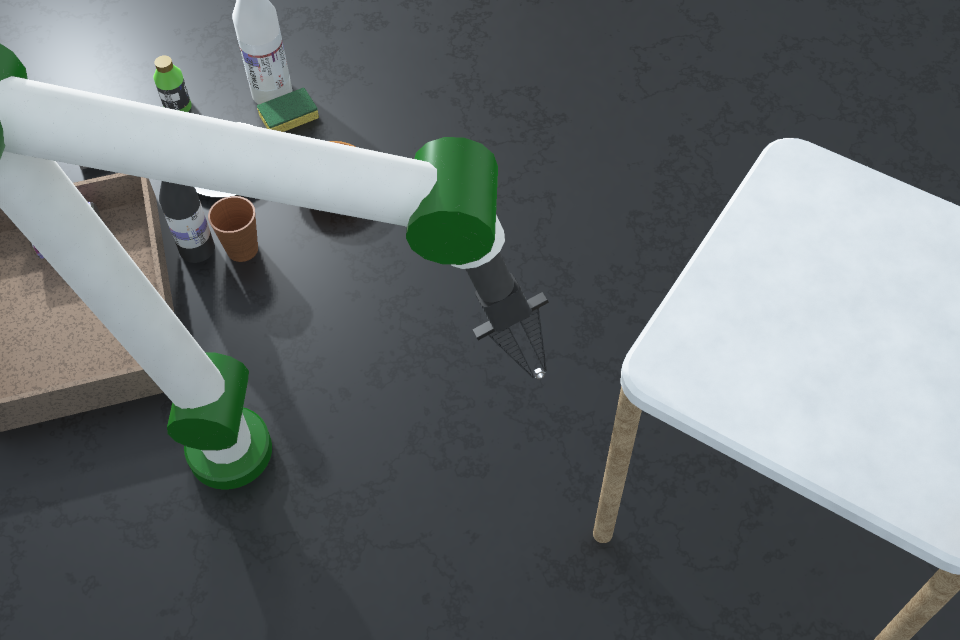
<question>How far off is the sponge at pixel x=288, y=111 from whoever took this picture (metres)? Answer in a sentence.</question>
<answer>The depth of the sponge at pixel x=288, y=111 is 2.02 metres.</answer>
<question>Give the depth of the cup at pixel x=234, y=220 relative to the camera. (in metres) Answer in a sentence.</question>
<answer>From where the picture was taken, the cup at pixel x=234, y=220 is about 1.86 metres away.</answer>
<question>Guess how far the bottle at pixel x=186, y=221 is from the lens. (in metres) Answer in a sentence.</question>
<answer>The distance between the lens and the bottle at pixel x=186, y=221 is 1.77 metres.</answer>
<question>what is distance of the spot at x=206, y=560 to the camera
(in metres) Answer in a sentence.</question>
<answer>From where the picture was taken, the spot at x=206, y=560 is about 1.57 metres away.</answer>
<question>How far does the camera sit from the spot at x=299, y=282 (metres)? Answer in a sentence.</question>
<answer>Relative to the camera, the spot at x=299, y=282 sits at a depth of 1.84 metres.</answer>
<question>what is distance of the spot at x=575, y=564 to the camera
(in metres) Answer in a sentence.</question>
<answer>The spot at x=575, y=564 is at a depth of 1.57 metres.</answer>
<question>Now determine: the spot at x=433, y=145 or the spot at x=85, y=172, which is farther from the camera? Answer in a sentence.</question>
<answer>Out of the spot at x=433, y=145 and the spot at x=85, y=172, the one further from the camera is the spot at x=85, y=172.</answer>
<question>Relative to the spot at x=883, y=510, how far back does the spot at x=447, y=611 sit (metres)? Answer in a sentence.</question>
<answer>The spot at x=447, y=611 is more remote from the camera than the spot at x=883, y=510 by 0.42 metres.</answer>
